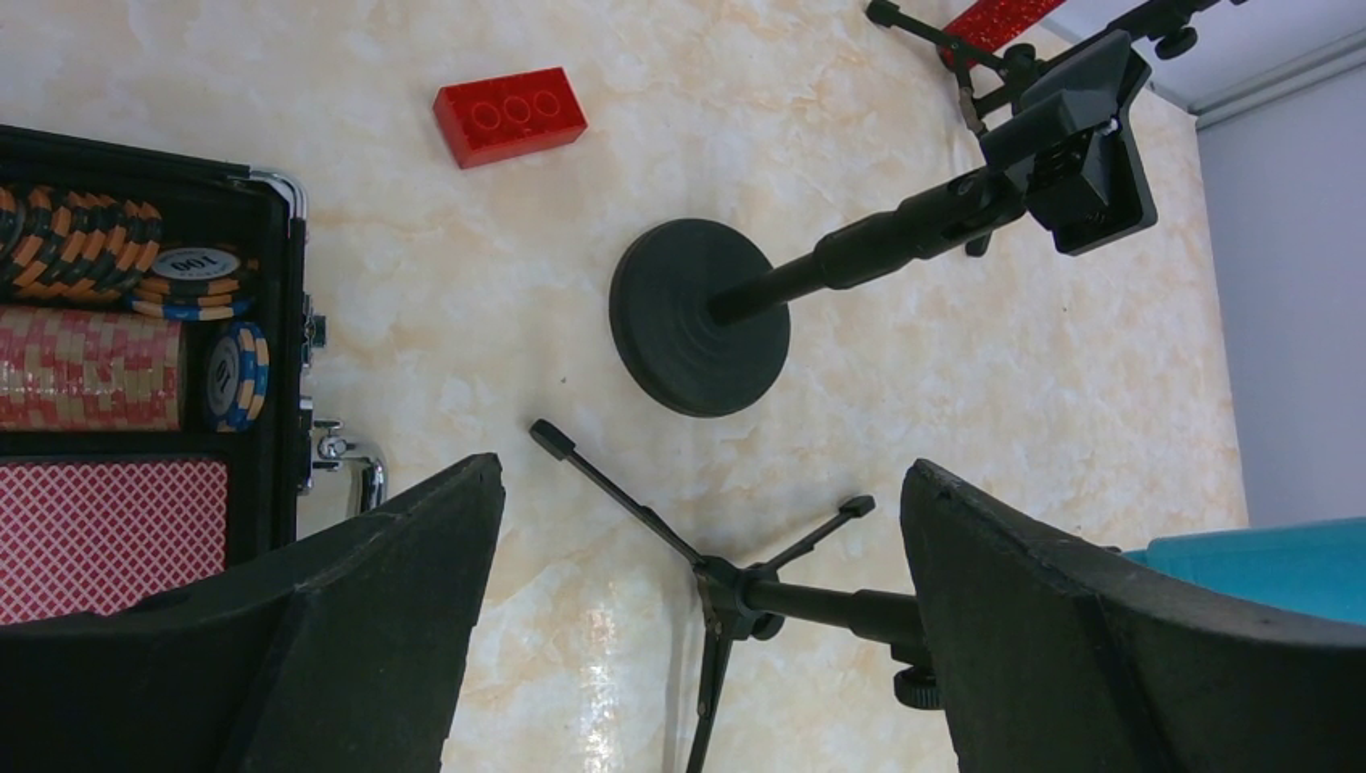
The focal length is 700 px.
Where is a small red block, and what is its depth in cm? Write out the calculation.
Location: (509, 116)
Endpoints: (442, 131), (575, 99)
Apparent size = √((575 − 442)² + (131 − 99)²) = 137 px
Actual size ≈ 6.6 cm
Depth = focal length × actual size ÷ apparent size = 700 × 6.6 ÷ 137 = 33.7 cm
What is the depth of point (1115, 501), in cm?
58.7
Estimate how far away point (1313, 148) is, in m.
0.749
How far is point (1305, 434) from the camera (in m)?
0.737
